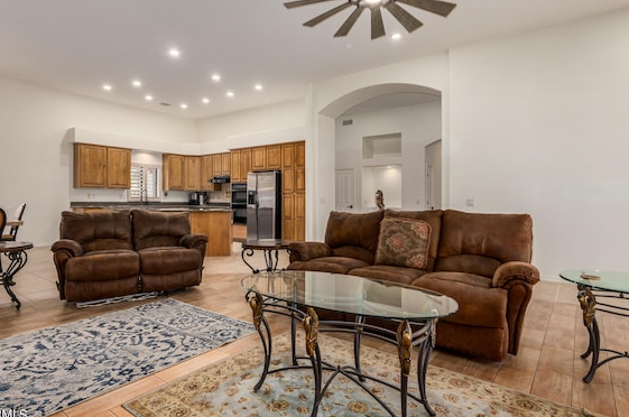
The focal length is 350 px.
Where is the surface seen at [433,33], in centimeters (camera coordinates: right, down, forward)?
(166, -245, 488)

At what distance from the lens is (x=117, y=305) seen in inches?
145

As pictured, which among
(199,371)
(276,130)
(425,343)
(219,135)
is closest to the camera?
(425,343)

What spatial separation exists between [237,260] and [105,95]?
5.09 metres

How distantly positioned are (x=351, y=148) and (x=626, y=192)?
20.4 ft

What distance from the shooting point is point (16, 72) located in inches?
250

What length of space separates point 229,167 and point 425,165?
492 centimetres

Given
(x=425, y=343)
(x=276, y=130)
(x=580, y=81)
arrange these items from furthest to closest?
(x=276, y=130) → (x=580, y=81) → (x=425, y=343)

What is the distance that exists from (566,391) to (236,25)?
197 inches

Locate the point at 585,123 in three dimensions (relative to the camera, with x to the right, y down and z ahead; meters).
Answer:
(3.48, -1.09, 4.55)

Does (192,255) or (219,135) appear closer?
(192,255)

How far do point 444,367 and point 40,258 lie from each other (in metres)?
6.85

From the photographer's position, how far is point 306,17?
4425 mm

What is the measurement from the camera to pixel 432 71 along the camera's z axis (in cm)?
569

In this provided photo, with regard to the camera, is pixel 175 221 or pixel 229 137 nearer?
pixel 175 221

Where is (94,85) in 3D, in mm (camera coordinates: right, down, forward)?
(-4537, -2535, 7104)

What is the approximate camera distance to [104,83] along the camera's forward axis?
696cm

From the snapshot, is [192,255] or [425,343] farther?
[192,255]

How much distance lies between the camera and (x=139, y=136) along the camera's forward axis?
29.6ft

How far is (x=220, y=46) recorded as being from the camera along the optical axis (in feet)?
17.2

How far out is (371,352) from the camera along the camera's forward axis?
2.65 meters

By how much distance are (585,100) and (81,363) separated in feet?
19.7

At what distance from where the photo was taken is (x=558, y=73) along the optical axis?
468 centimetres
